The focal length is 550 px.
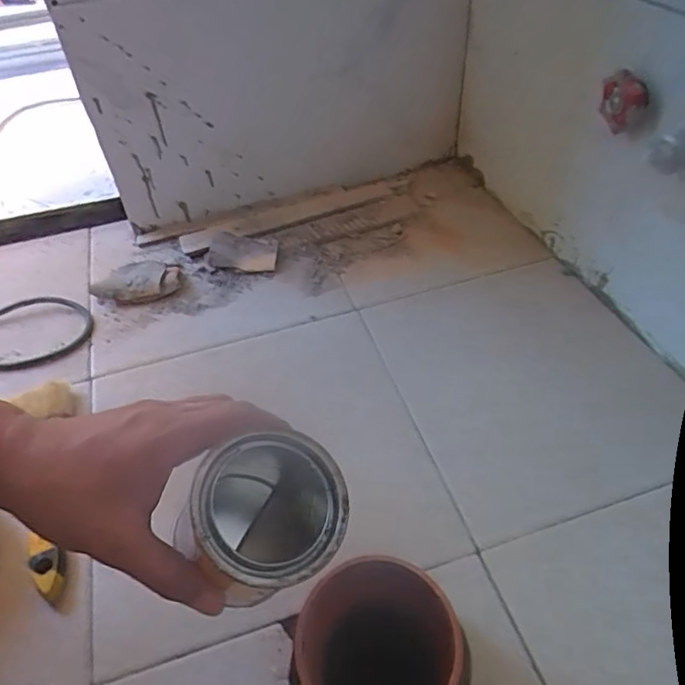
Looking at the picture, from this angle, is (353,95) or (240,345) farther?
(353,95)

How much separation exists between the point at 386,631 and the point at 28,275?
0.612 meters

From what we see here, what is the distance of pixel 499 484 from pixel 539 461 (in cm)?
4.1

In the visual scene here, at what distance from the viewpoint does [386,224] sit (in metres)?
0.717

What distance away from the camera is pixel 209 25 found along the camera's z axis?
56.0 centimetres

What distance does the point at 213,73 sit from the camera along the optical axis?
61.9cm

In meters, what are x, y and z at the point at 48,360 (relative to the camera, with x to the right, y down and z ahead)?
(-0.323, 0.020, 0.606)

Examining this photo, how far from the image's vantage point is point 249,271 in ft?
2.229

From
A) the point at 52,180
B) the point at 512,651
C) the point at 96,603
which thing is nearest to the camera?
the point at 512,651

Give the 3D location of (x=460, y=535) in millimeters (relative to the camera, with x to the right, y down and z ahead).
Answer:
(94, 154, 438)

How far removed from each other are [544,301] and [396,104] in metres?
0.315

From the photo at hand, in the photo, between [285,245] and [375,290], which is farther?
[285,245]

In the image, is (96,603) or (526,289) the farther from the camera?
(526,289)

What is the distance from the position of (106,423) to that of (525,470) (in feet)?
1.105

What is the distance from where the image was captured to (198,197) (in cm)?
73.6

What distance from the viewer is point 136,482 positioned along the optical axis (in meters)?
0.285

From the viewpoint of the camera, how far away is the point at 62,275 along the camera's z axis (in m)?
0.705

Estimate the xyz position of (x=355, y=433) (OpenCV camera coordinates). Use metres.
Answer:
(0.013, 0.085, 0.510)

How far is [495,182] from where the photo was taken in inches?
28.70

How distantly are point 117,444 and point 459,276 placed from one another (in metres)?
0.459

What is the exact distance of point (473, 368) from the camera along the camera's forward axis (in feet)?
1.776

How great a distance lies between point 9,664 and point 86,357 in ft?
0.997

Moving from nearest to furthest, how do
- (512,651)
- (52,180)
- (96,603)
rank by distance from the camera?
(512,651)
(96,603)
(52,180)
